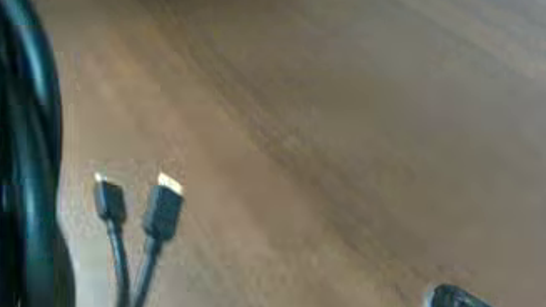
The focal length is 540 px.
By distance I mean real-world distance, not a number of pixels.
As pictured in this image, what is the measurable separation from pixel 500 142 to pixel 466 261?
5.30 inches

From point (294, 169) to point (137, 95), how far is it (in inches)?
7.78

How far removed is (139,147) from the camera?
1.717 feet

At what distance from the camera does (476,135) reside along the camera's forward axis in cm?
52.0

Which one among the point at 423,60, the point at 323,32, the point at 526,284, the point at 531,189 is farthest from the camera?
the point at 323,32

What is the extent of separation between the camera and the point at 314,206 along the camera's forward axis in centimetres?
47.2

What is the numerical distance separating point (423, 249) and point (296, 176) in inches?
4.77

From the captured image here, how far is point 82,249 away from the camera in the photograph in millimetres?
449

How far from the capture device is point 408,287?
16.57 inches

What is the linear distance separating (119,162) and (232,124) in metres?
0.12

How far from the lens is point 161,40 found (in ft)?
2.10

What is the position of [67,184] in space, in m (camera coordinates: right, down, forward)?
(-0.194, 0.029, 0.498)

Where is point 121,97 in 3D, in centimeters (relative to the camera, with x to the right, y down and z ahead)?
(-16.6, -6.1, 57.5)

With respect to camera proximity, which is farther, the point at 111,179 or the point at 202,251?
the point at 111,179

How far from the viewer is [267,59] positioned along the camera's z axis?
609mm

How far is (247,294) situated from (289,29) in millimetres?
342

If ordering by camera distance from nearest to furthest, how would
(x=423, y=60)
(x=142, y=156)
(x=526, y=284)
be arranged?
(x=526, y=284) → (x=142, y=156) → (x=423, y=60)

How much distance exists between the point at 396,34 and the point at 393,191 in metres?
0.23

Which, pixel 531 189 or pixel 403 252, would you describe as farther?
pixel 531 189

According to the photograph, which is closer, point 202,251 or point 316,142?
point 202,251

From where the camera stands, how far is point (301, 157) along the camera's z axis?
0.51 meters

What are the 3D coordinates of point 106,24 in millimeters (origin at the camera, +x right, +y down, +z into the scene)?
(-216, -167, 672)

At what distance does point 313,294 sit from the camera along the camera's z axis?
0.42m
